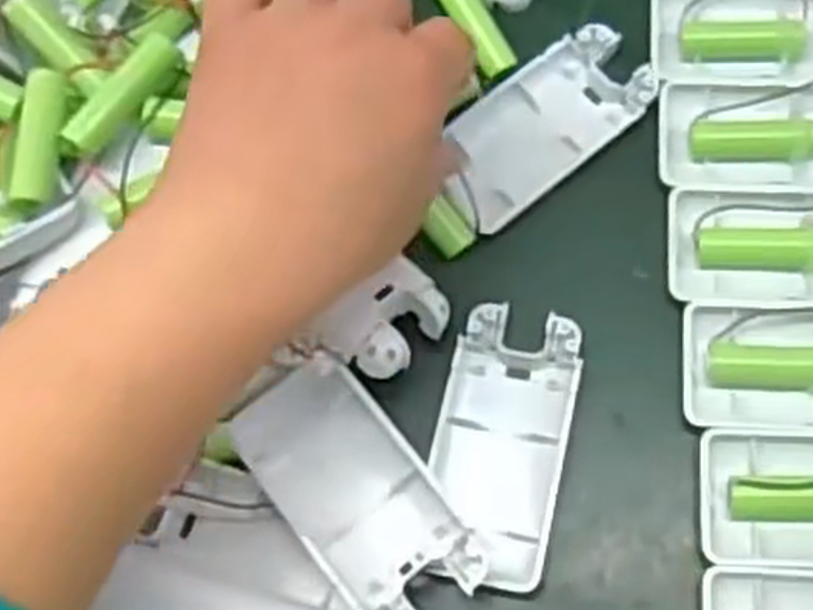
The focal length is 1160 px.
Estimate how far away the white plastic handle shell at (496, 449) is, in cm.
40.5
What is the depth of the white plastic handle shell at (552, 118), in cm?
45.3
